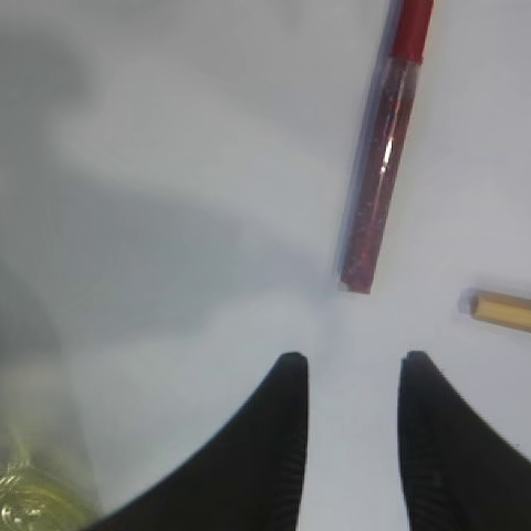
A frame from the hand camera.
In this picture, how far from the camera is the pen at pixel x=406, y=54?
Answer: 21.3 centimetres.
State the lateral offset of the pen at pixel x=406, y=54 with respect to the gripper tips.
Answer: 2.1 centimetres right.
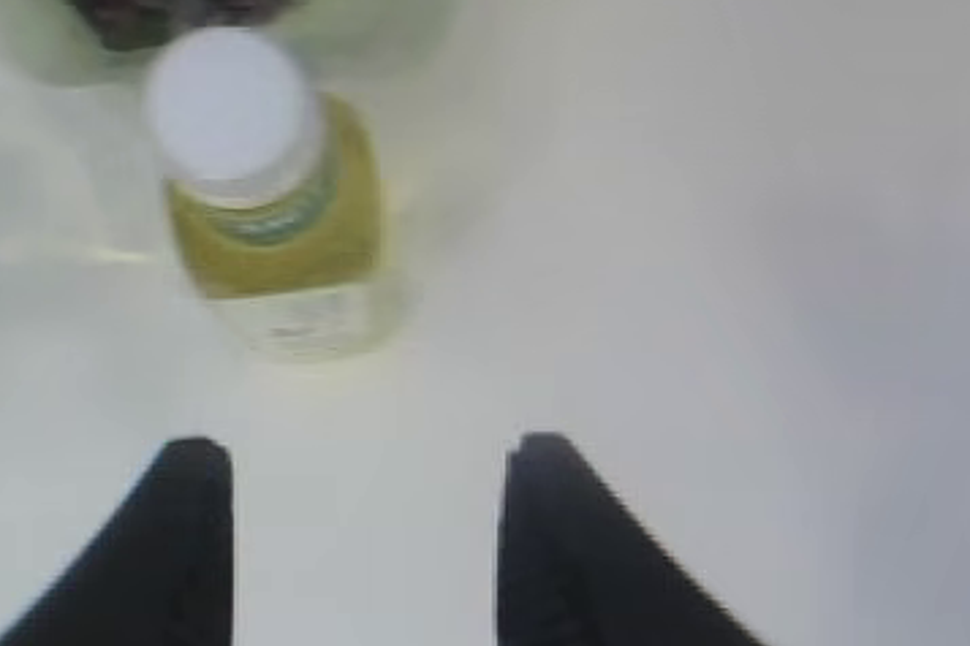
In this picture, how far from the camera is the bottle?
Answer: 31.1 centimetres.
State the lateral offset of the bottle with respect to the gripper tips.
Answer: 1.8 centimetres left.
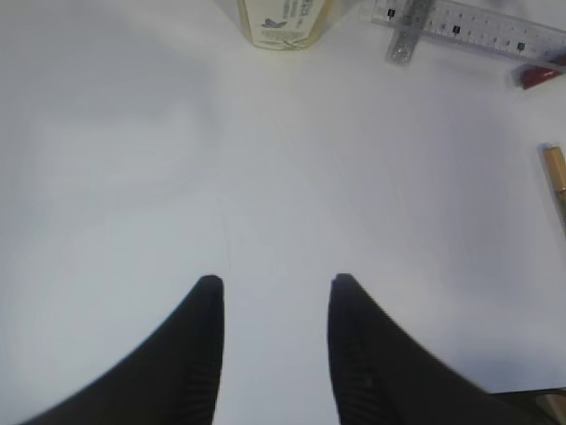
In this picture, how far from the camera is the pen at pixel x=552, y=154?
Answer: 35.2 centimetres.
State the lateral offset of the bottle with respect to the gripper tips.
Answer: 0.5 centimetres right.
